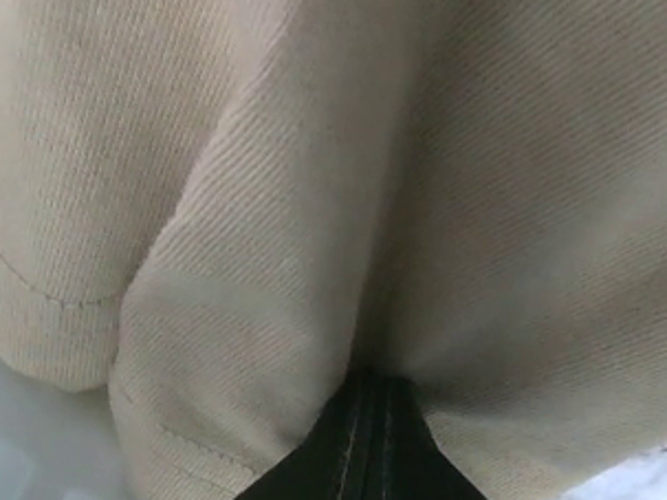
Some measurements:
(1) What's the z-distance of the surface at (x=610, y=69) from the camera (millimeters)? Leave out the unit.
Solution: 89
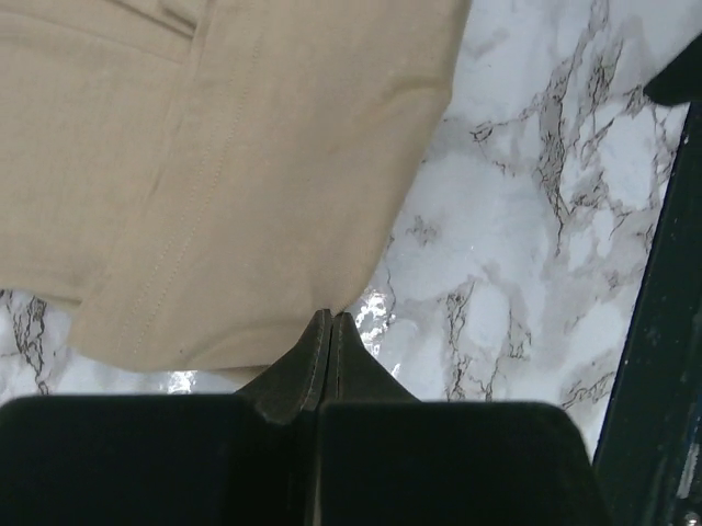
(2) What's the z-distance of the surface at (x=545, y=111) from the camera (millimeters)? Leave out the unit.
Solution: 233
